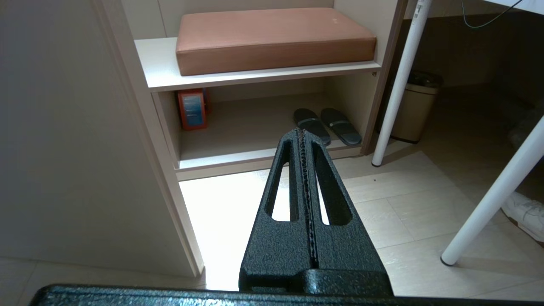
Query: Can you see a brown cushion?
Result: Yes.
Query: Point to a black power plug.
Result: There isn't a black power plug in this view.
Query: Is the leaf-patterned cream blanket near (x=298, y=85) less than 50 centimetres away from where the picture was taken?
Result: I don't see any leaf-patterned cream blanket in this image.
